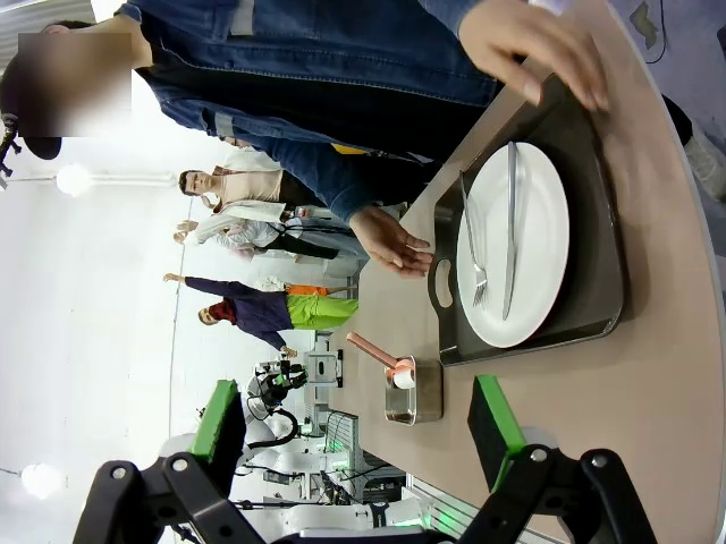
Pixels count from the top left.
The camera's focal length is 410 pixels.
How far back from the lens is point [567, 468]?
The depth is 0.09 meters.
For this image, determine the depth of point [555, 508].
0.09 meters, roughly.
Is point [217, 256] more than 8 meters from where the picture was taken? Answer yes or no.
no
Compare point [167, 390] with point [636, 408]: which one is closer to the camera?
Point [636, 408] is closer.
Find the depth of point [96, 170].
Around 4.79 meters.
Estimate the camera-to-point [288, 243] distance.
Close to 3.10 meters.
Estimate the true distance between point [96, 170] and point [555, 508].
They're about 6.25 meters apart.
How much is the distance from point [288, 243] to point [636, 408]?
Looks like 2.95 meters.
